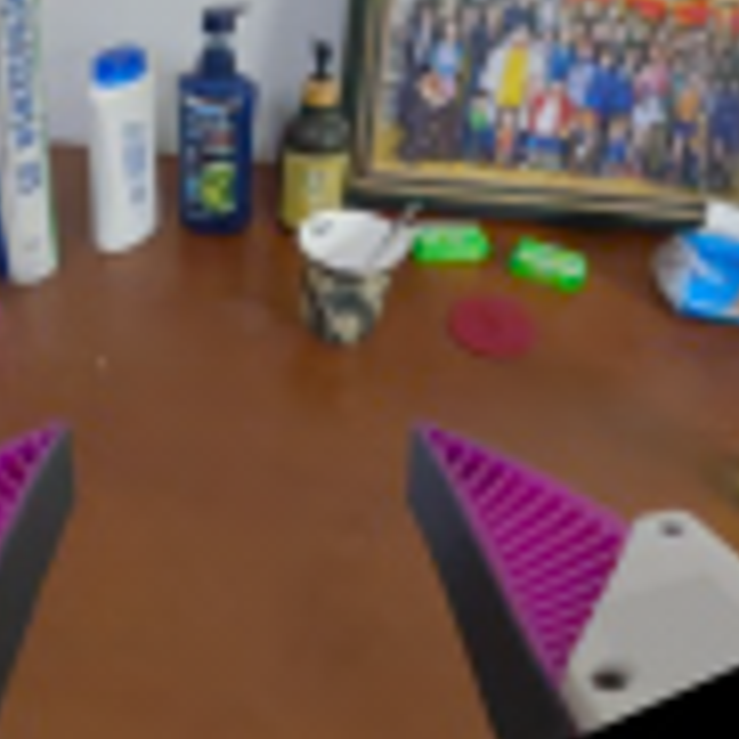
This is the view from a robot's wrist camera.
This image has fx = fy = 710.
### Point to a dark bottle. Write null for anything that's not in the picture.
(215, 117)

